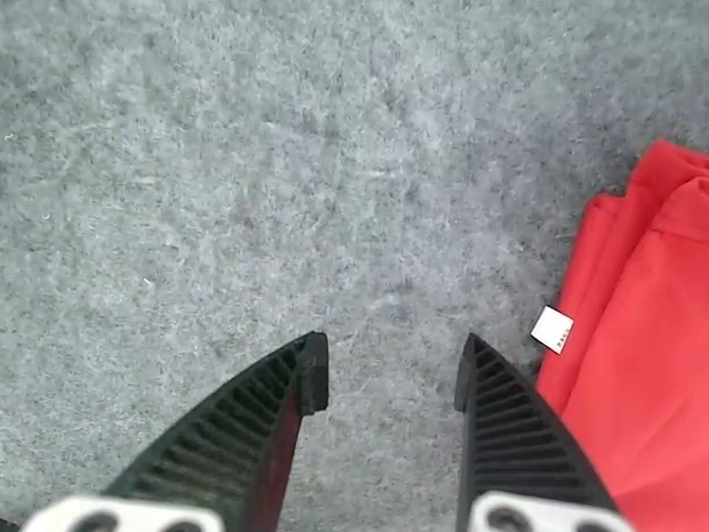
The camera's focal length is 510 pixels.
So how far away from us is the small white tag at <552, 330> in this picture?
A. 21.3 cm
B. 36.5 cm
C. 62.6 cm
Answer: A.
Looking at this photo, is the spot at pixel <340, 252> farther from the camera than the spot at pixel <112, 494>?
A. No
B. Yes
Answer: B.
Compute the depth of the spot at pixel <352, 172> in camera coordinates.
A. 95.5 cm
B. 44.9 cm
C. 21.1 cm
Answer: C.
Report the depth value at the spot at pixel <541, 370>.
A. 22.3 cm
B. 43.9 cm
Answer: A.
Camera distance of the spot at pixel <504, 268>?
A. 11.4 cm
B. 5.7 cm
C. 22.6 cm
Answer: C.
